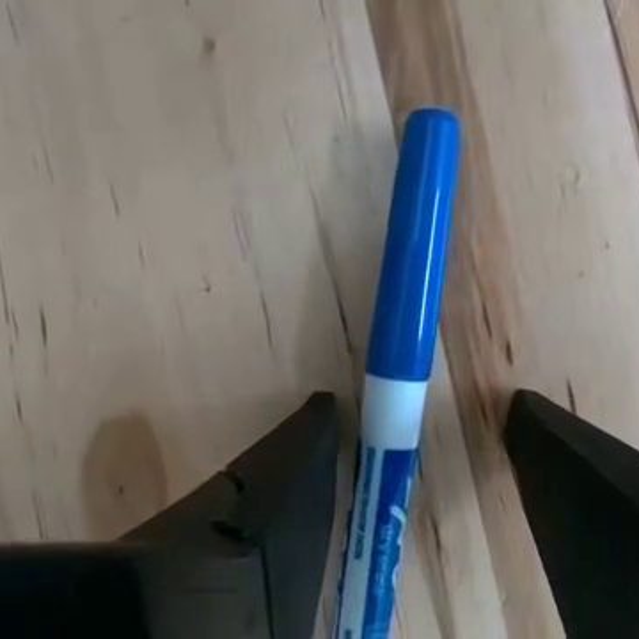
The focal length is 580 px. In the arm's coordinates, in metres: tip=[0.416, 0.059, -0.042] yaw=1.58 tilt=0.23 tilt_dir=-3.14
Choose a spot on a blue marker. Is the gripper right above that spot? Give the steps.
Blue marker: at (403, 267)
Going straight down, the gripper lands at: (433, 413)
Gap right in the image ≈ -0.006 m
Gap up in the image ≈ 0.028 m
Image right, in the arm's axes = (cos(yaw), sin(yaw)) = (cos(1.58), sin(1.58)) = (-0.009, 1.000)
Image up, in the arm's axes = (-sin(yaw), cos(yaw)) = (-1.000, -0.009)
Move = gap right × image right + gap up × image up = -0.006 × (-0.009, 1.000) + 0.028 × (-1.000, -0.009) = (-0.028, -0.006) m
New position = tip + move = (0.416, 0.059) + (-0.028, -0.006) = (0.388, 0.053) m
Distance to move = √((-0.028)² + (-0.006)²) = 0.029 m
Lined up (within 0.02 m)? 0.029 ≥ 0.02, so no
